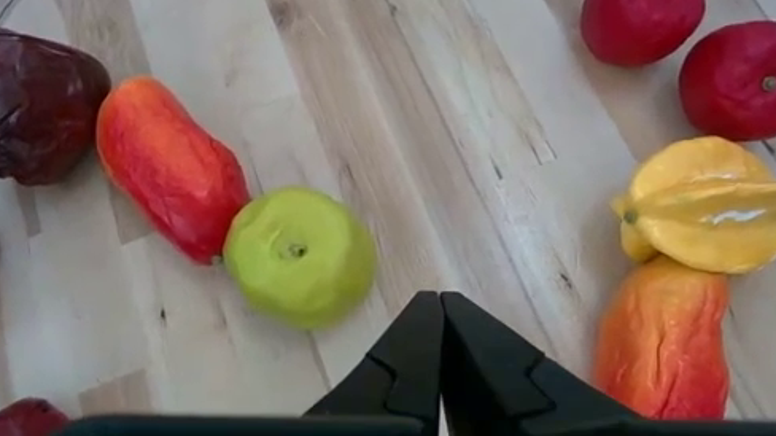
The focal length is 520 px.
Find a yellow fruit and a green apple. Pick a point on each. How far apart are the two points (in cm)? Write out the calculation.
Yellow fruit: at (705, 206), depth ≈ 24.8 cm
Green apple: at (299, 247), depth ≈ 24.0 cm
Offset in the image plane ≈ 19.5 cm
Depth offset = 24.8 - 24.0 = 0.8 cm
Distance = sqrt(offset in the image plane^2 + depth offset^2) = sqrt(19.5^2 + 0.8^2) = 19.5 cm
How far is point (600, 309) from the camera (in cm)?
29.3
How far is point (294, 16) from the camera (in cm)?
34.8
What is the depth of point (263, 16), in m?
0.349
